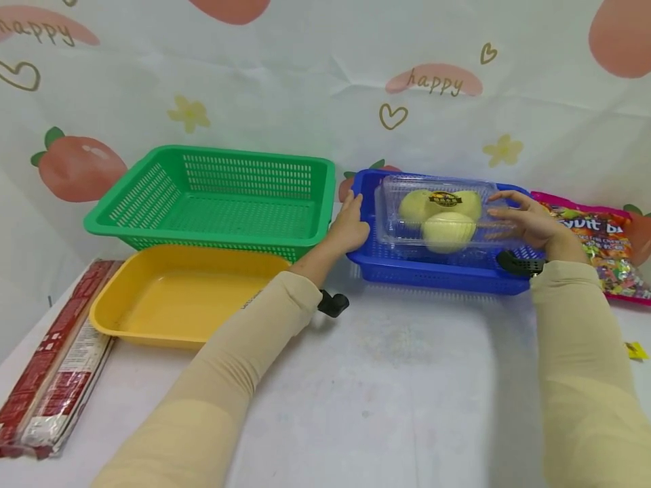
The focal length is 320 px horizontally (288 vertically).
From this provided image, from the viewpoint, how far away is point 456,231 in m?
0.497

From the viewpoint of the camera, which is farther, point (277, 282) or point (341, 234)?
point (341, 234)

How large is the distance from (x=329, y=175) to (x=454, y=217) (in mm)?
244

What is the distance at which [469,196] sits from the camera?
0.526 m

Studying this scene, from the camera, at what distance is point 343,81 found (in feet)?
1.671

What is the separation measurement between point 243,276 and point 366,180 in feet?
0.952

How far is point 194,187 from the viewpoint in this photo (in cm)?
69.3

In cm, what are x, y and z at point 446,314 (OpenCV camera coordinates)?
(20.0, 13.0, 50.4)

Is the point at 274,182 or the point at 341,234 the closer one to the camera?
the point at 341,234

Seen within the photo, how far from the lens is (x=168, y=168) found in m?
0.652

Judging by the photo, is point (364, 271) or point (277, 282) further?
point (364, 271)

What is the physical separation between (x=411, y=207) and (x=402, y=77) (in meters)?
0.230

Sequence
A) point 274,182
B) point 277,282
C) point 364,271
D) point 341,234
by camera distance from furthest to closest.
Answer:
point 274,182, point 364,271, point 341,234, point 277,282

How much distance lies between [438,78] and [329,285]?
418mm

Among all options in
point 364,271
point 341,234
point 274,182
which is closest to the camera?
point 341,234

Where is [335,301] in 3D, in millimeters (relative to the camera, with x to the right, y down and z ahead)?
(14, 90, 443)

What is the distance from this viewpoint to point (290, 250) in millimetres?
519

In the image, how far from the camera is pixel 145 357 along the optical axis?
0.454m

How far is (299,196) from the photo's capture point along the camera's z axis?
2.282 feet

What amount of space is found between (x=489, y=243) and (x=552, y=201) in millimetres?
288

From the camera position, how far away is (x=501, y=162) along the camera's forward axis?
59.7 centimetres

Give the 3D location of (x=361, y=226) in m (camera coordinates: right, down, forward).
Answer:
(0.053, -0.029, 0.464)

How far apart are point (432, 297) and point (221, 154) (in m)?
0.492
